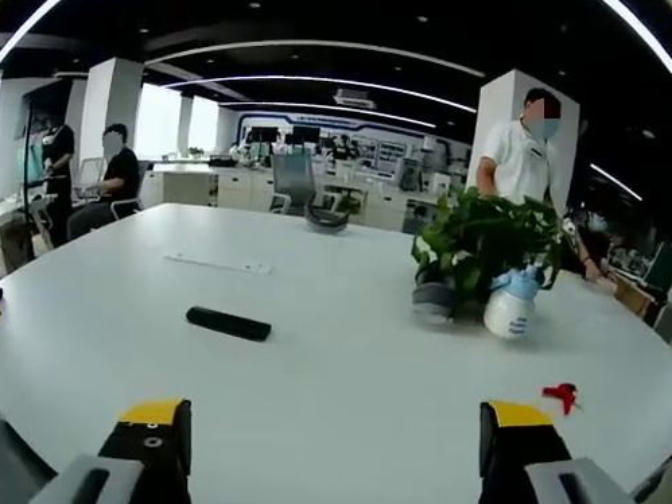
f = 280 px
I wonder if the point at (x=169, y=138) is further away from the camera than the point at (x=486, y=127). Answer: Yes
Compute the depth of the point at (x=221, y=193) in camera coordinates. Reply in plain English. Answer: The point at (x=221, y=193) sits about 295 cm away.
What's the camera depth reading for the point at (x=412, y=170)? Reply in plain English. Answer: Approximately 331 cm.
Can you measure the point at (x=474, y=379) to the point at (x=412, y=170)? Reply in plain English. Answer: Around 324 cm, point to point.
Is the point at (x=260, y=62) set back farther from the camera than the point at (x=474, y=379)? Answer: Yes
Can you tell how far the point at (x=287, y=220) is from the camera? Reply in plain English. Answer: Maybe 115 cm.
